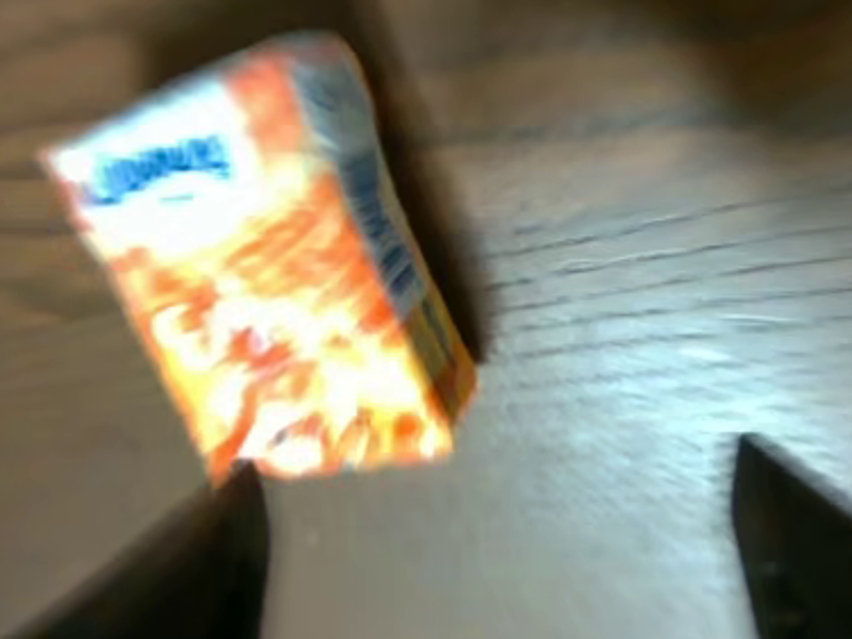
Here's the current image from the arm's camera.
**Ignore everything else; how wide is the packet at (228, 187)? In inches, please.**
1.9 inches

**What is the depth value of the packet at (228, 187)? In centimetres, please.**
11.1 centimetres

